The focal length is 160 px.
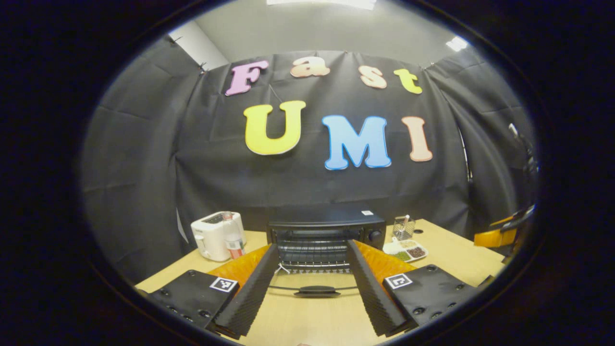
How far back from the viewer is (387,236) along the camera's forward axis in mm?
584

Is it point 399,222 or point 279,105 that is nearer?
point 399,222

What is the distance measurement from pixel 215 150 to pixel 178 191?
41.6cm

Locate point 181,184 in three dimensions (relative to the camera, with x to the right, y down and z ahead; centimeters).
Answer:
(-81.0, 5.9, 74.1)

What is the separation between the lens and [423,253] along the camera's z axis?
15.03 inches

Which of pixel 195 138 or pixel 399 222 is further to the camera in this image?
pixel 195 138

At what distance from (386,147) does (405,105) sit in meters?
0.41

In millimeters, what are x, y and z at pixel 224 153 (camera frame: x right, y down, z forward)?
(-465, -144, 764)

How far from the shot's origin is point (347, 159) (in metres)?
0.76

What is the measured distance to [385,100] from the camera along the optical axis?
77.0 centimetres

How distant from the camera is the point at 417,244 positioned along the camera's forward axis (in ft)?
1.46

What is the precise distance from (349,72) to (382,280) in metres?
1.15

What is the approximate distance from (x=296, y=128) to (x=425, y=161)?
0.80m

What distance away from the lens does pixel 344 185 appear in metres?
0.76

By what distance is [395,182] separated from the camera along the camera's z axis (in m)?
0.74

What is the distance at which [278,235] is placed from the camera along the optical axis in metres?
0.47

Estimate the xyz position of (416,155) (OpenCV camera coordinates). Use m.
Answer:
(0.641, -0.136, 0.736)

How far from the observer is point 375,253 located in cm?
10.9

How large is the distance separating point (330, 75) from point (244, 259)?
1091mm

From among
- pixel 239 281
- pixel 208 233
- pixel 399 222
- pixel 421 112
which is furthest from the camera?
pixel 421 112

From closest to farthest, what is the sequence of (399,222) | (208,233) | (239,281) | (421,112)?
(239,281)
(208,233)
(399,222)
(421,112)

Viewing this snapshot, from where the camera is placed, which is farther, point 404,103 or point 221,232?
point 404,103

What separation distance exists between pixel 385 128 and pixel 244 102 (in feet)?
2.84
